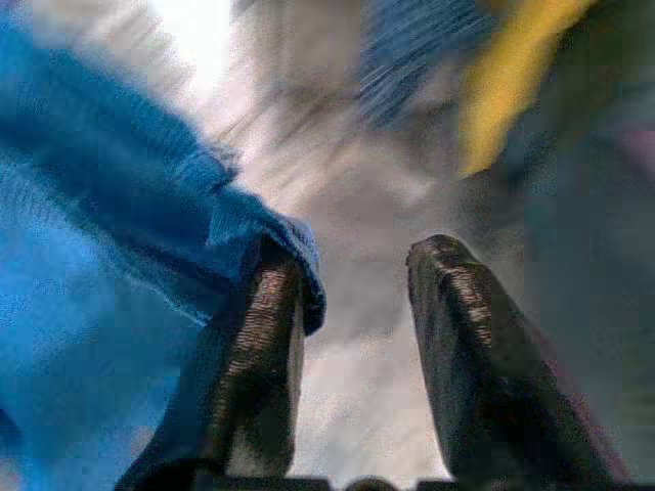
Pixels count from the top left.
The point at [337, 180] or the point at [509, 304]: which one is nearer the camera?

the point at [509, 304]

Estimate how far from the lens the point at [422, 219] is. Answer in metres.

0.96m

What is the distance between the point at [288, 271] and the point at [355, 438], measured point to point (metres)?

0.75m

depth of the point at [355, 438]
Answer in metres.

0.74m

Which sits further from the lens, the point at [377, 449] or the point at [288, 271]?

the point at [377, 449]

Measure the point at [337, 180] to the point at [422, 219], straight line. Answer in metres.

0.22m

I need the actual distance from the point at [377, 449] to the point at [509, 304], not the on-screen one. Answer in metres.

0.76m

